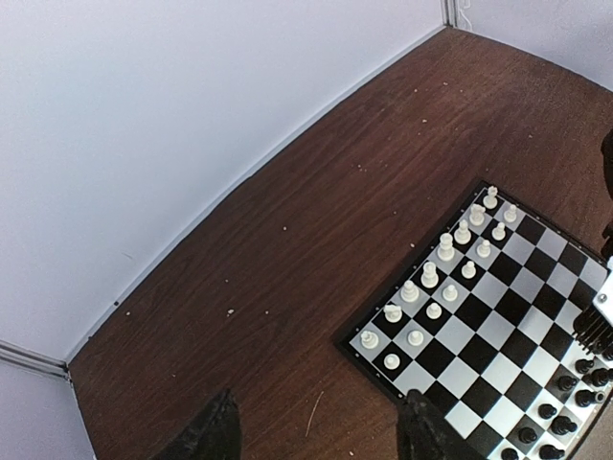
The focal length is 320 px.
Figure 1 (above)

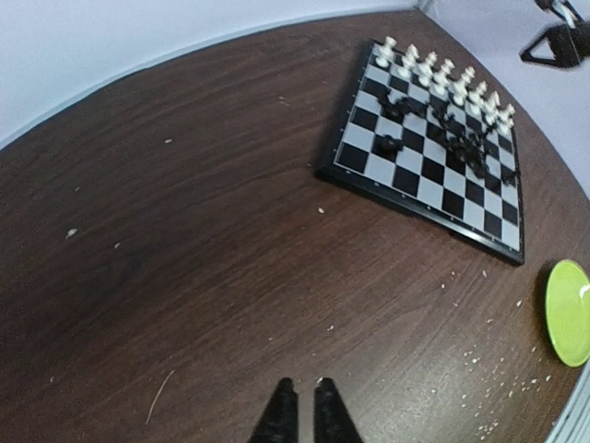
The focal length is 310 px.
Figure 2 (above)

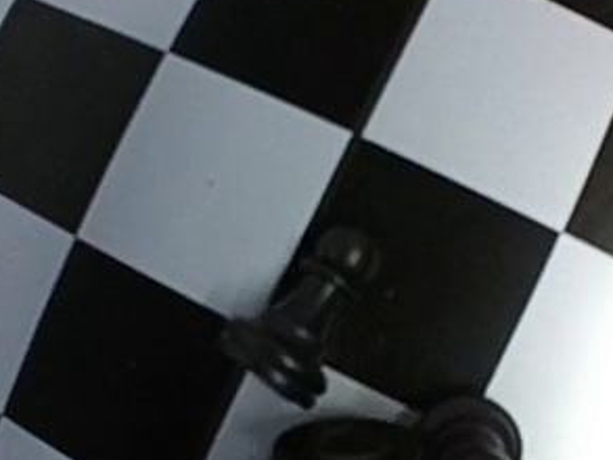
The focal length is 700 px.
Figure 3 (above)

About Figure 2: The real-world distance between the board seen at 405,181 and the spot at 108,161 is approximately 31.9 cm.
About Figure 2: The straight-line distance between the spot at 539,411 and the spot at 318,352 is 30.9 cm.
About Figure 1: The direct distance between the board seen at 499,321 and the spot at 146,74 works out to 52.0 cm.
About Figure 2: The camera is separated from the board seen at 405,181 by 31.9 cm.
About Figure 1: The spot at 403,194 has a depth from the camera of 42.2 cm.
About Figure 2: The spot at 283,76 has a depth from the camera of 36.7 cm.
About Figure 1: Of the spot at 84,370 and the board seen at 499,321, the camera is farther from the spot at 84,370.
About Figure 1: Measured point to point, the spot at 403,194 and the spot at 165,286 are 38.8 cm apart.
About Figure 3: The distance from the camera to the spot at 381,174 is 9.9 cm.
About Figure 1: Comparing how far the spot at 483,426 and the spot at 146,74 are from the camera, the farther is the spot at 146,74.
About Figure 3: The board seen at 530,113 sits 9.7 cm from the camera.
